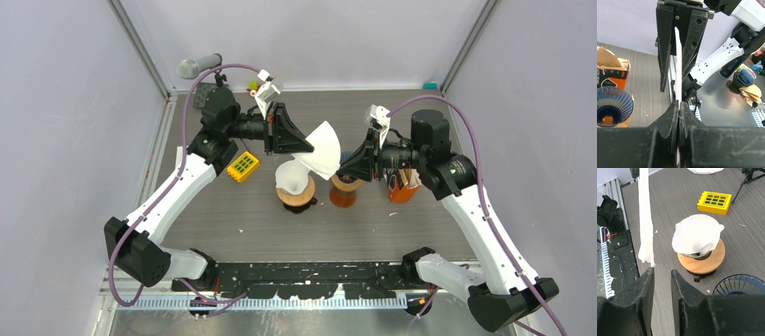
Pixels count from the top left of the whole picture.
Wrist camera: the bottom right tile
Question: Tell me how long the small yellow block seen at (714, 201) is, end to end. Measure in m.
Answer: 0.101 metres.

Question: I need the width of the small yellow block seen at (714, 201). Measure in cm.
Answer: 7.0 centimetres.

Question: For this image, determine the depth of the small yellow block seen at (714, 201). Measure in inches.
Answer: 20.1 inches.

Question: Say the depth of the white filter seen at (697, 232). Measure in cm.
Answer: 32.8 centimetres.

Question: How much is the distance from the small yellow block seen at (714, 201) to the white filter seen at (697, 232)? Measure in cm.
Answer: 24.6 centimetres.

